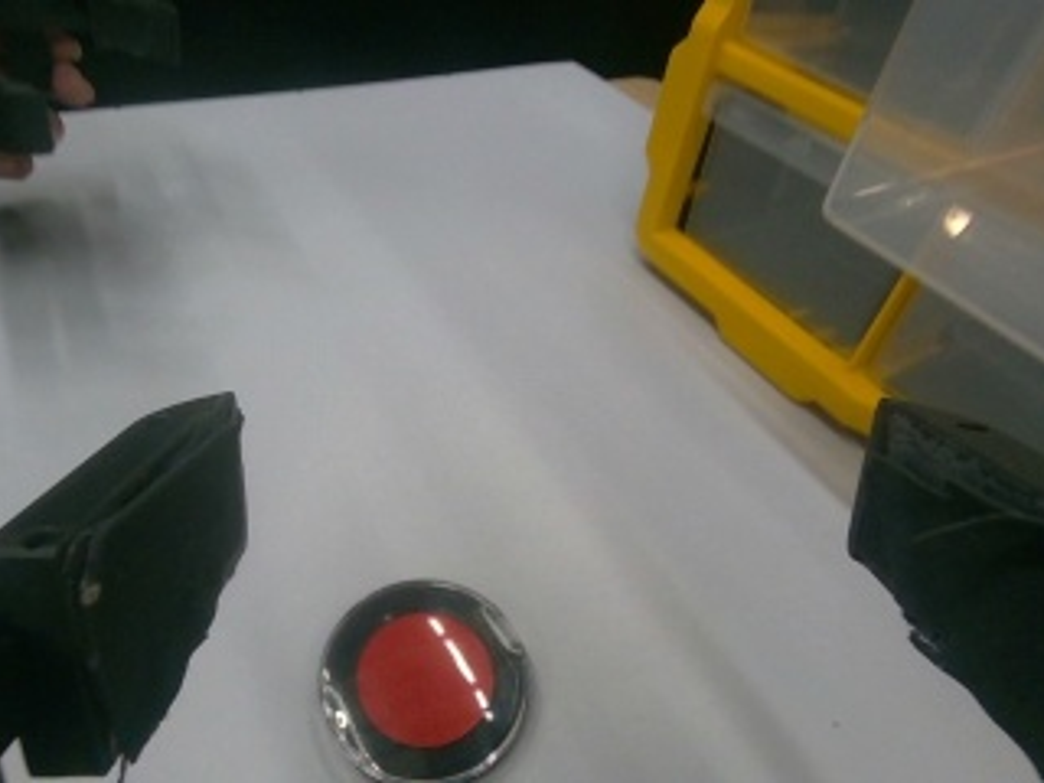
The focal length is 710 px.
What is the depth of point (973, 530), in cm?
6.9
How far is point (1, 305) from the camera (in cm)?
32.0
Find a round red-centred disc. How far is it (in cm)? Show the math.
Position in the image: (422, 680)
Endpoints: (357, 678), (494, 678)
Apparent size = 494 - 357 = 137 px
Actual size ~ 4.0 cm
Distance from the camera = focal length * actual size / apparent size = 710 * 4.0 / 137 = 20.7 cm
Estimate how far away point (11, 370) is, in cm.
29.2
